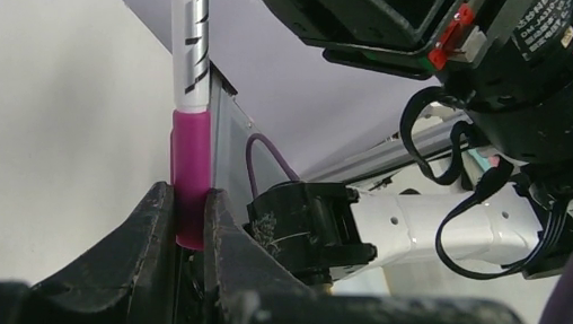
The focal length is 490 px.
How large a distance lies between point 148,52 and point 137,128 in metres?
0.112

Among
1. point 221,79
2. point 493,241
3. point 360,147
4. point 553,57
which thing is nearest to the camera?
point 553,57

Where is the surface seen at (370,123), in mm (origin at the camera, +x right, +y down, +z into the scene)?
(119, -57, 739)

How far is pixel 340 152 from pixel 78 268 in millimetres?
714

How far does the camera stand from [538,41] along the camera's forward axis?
0.184m

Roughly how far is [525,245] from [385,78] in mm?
292

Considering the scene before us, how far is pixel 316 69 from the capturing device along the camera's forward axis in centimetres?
65.3

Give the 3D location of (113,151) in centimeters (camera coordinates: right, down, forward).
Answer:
(-14.6, -0.8, 39.6)

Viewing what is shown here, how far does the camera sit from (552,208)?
0.278m

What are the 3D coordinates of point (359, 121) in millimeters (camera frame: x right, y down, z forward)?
(102, -60, 735)

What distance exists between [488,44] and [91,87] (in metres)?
0.339

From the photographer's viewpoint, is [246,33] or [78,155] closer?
[78,155]

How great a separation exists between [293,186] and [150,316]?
30.4cm

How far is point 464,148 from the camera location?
0.280m

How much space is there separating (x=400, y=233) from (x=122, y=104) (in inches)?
10.37

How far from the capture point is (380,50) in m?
0.153

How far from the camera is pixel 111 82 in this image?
43.0cm

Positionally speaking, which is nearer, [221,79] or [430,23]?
[430,23]

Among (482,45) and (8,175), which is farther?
(8,175)

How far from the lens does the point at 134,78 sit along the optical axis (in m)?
0.467

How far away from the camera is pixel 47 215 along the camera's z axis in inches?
12.15

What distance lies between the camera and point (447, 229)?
16.58 inches

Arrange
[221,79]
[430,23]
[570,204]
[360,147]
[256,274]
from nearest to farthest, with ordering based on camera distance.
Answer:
[256,274] → [430,23] → [570,204] → [221,79] → [360,147]
